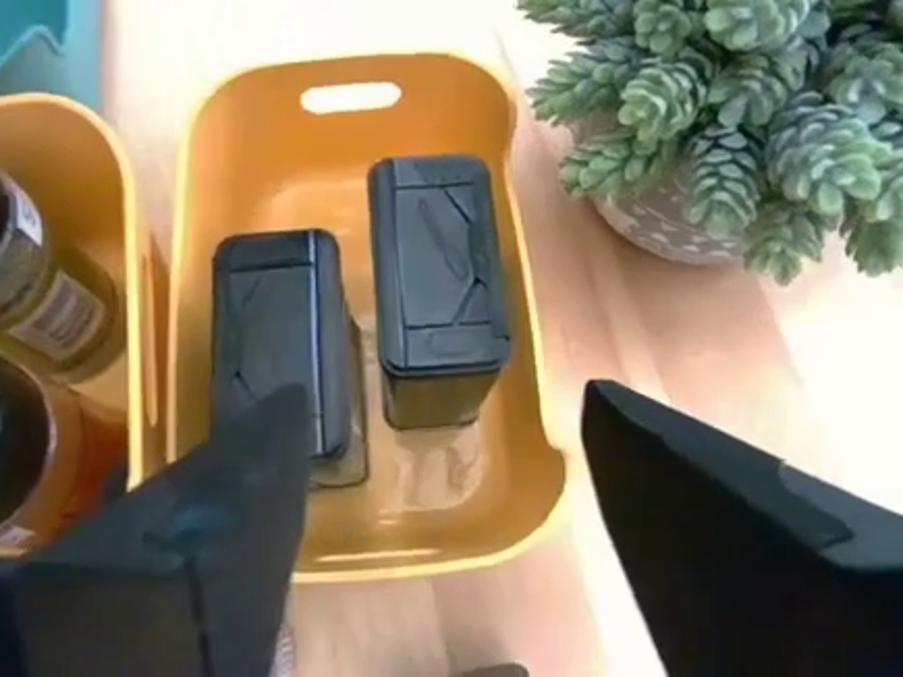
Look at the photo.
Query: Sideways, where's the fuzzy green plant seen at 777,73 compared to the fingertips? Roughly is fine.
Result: right by 8 centimeters
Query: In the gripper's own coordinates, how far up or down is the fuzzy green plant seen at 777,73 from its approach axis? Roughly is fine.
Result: up by 5 centimeters
